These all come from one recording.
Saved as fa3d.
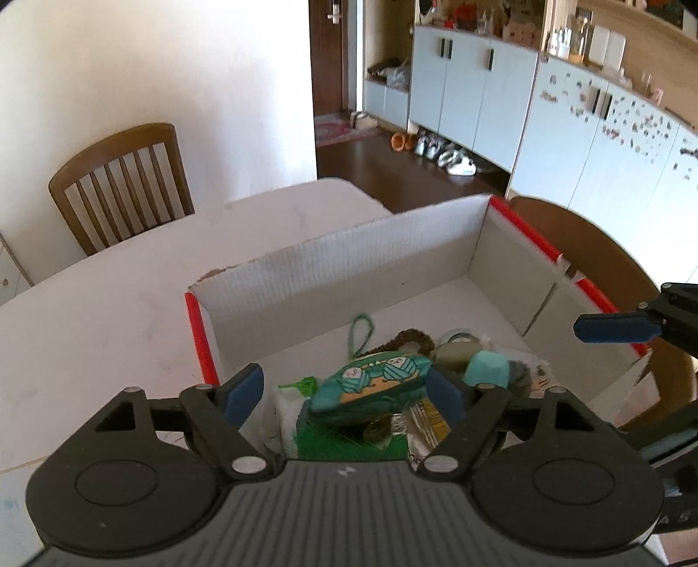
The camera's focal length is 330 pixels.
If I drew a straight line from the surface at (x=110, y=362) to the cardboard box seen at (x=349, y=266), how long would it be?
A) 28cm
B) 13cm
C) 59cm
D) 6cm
A
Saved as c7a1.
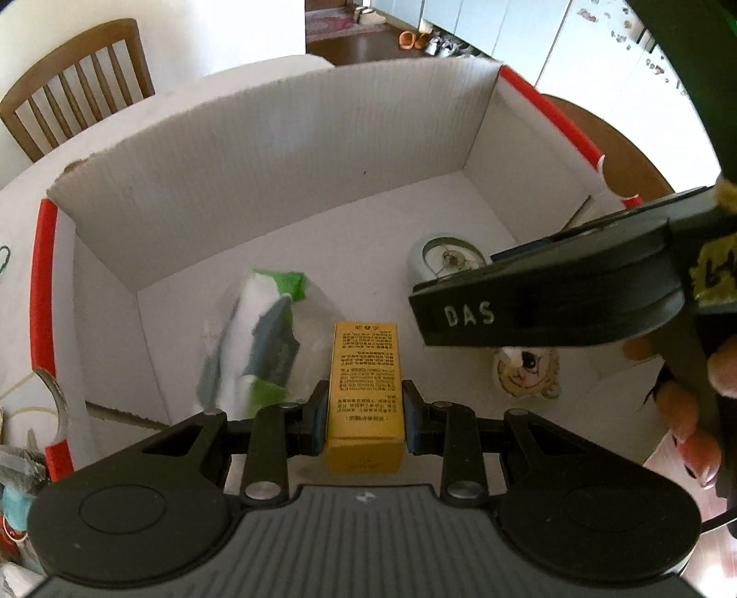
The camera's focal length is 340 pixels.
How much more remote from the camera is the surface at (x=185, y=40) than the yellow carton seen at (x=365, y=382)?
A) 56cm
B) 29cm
A
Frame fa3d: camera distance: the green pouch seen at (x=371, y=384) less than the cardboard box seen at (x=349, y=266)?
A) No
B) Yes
B
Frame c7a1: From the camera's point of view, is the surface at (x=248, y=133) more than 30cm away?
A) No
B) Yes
A
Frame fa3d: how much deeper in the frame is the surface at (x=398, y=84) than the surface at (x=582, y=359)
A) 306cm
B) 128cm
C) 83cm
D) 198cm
D
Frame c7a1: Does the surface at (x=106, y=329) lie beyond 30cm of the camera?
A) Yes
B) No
B
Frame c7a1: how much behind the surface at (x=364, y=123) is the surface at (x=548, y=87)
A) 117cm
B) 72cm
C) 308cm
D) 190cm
A
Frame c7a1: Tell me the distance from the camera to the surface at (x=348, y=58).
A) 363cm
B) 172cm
B
